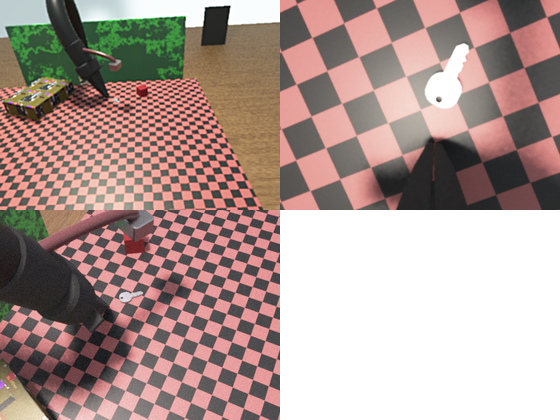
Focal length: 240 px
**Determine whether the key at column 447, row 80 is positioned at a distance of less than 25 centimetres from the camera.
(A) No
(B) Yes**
B

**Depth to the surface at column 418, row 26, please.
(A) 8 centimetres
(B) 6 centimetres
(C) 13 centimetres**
C

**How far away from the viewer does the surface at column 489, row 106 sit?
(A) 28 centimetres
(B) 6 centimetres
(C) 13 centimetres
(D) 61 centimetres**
C

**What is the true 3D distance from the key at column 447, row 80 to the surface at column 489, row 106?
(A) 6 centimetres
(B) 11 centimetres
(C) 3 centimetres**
C

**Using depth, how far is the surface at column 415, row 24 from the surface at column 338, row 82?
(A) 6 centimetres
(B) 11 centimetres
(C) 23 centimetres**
A

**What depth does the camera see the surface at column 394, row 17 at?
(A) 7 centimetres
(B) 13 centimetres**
B

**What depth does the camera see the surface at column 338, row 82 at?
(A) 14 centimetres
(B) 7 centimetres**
A

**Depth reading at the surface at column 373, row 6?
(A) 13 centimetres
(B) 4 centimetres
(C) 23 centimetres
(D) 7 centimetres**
A

